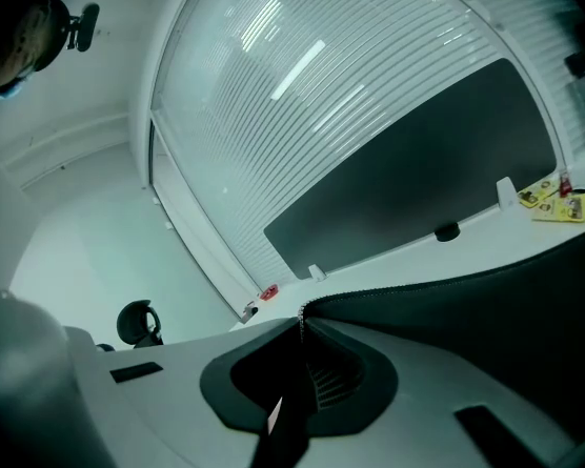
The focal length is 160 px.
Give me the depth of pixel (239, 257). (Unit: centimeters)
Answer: 83.4 centimeters
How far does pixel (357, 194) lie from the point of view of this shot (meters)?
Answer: 0.337 meters
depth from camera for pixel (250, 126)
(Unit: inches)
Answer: 18.2 inches
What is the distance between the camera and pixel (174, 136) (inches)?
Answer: 30.2 inches
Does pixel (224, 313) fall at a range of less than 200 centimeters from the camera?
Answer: yep
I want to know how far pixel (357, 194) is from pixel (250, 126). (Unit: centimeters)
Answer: 41.0 centimeters
